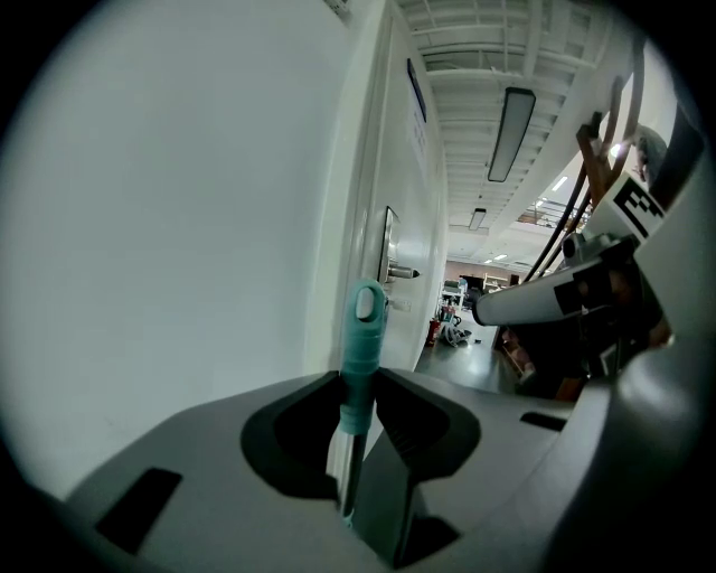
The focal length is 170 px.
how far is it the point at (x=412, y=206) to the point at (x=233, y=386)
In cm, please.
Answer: My estimate is 57.1 cm.
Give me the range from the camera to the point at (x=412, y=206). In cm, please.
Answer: Estimated at 48.3 cm.
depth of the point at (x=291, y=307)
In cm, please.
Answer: Depth: 15.9 cm.
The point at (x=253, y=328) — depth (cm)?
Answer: About 12.5 cm.
